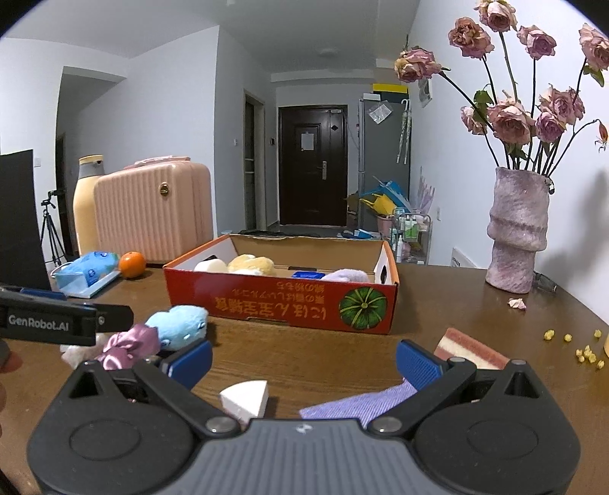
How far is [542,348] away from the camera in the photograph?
0.281 m

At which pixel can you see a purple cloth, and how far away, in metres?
[362, 406], 0.202 metres

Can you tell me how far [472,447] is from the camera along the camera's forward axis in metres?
0.042

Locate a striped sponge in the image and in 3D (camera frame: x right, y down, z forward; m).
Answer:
(472, 348), at (0.150, 0.066, 0.217)

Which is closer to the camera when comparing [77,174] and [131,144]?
[131,144]

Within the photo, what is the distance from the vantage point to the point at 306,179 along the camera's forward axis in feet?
15.360

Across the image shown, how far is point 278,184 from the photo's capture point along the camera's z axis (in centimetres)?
478.1

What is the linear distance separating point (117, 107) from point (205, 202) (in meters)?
3.434

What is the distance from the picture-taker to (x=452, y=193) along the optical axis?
1.429 m

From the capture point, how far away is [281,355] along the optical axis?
312 mm

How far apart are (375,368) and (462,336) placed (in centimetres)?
10.0

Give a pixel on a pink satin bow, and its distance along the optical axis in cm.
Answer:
[129, 345], 24.4 cm

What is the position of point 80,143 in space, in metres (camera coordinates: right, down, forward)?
(-3.183, -1.864, 2.735)

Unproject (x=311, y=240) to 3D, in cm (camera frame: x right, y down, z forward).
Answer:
(1.3, -6.7, 55.5)

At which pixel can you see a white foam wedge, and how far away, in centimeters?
(246,400), 21.7 centimeters

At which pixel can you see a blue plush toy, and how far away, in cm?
[179,326], 30.1 cm

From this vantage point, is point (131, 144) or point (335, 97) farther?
point (335, 97)

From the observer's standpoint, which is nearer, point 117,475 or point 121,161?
point 117,475

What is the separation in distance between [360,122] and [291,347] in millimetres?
2966

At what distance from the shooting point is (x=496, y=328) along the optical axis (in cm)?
34.2

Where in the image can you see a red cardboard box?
[282,305]

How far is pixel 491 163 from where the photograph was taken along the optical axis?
0.909m

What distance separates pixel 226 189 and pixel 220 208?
269 mm
